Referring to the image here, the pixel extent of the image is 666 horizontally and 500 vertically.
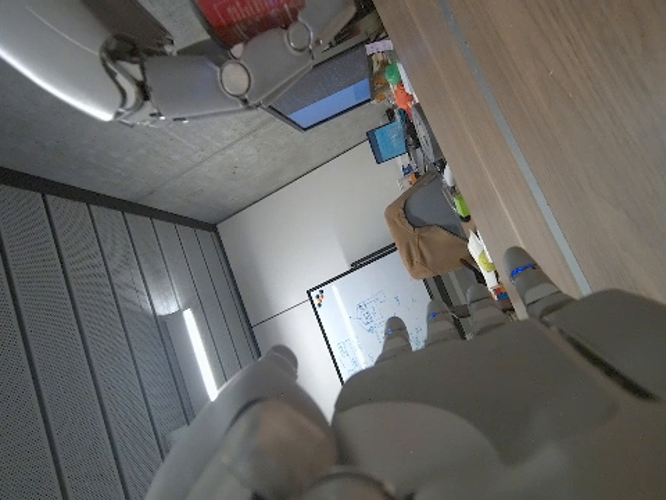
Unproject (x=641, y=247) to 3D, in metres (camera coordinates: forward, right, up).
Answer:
(0.183, 0.197, 0.001)

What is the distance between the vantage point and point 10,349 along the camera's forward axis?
1.173 meters

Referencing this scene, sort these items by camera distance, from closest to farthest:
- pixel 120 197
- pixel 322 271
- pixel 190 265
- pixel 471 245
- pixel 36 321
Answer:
pixel 471 245 < pixel 36 321 < pixel 120 197 < pixel 190 265 < pixel 322 271

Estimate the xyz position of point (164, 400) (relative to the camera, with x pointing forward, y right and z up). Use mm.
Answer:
(1624, -869, -723)

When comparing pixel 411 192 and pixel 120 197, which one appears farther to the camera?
pixel 120 197

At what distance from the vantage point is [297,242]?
8.420ft

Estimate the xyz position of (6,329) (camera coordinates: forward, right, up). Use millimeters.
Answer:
(1188, -1183, -271)

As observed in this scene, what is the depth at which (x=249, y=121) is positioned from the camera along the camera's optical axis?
1.775m

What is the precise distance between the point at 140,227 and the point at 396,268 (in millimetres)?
1629

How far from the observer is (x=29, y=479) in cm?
105.5

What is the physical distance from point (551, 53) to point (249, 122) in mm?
1778

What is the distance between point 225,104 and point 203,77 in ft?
0.043

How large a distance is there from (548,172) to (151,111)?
0.948 ft

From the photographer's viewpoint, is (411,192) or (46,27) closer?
(46,27)

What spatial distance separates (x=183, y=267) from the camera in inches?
86.17

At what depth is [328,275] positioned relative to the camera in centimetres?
247.6

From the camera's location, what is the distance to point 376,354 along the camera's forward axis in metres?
2.002

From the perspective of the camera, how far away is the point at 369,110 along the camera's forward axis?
7.197 ft

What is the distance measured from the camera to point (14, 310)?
4.058 ft

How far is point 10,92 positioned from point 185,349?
123.3 centimetres

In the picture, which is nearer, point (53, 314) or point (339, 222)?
point (53, 314)

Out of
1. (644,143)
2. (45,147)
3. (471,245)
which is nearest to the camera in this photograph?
(644,143)

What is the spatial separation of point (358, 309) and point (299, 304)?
62.0 cm
